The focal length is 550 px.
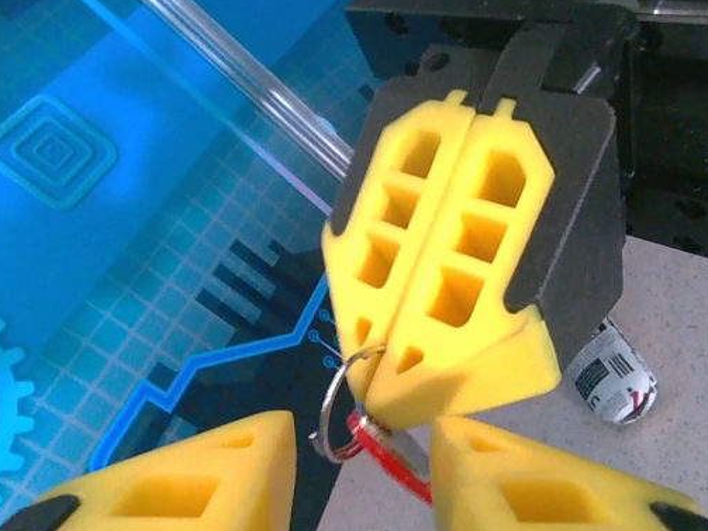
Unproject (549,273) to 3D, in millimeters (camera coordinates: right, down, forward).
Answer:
(32, 1, 91)

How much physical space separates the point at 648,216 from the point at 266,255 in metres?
0.671

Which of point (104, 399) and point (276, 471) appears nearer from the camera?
point (276, 471)

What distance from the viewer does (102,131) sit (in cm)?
67.6

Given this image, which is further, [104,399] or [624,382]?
[104,399]

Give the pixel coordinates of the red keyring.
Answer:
[389,452]

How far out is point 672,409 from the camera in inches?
18.14

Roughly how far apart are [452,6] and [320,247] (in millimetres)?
719

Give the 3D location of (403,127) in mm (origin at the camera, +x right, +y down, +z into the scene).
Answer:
(10, -29, 113)

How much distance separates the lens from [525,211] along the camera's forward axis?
95mm

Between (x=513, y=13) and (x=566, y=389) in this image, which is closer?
(x=513, y=13)

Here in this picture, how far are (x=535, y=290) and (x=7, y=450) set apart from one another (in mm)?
620

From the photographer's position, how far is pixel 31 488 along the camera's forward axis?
1.817 ft

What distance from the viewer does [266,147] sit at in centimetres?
81.6

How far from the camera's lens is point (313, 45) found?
741 millimetres

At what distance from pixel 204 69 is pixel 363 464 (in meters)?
0.593

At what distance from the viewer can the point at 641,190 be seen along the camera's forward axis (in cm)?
12.7

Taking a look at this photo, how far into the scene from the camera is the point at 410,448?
0.111 meters
